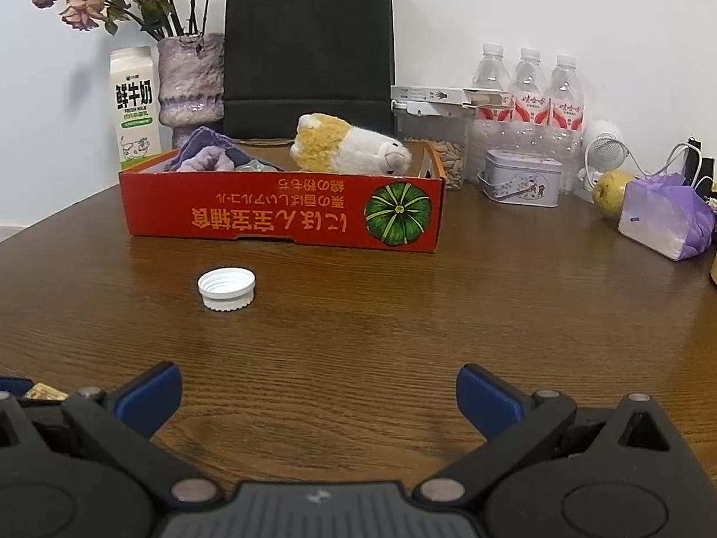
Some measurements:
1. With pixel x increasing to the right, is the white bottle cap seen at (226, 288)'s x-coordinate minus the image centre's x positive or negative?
Negative.
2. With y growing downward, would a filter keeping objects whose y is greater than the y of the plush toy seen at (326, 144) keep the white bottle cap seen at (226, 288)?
Yes.
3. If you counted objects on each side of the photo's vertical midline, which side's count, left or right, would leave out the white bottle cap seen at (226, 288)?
Right.
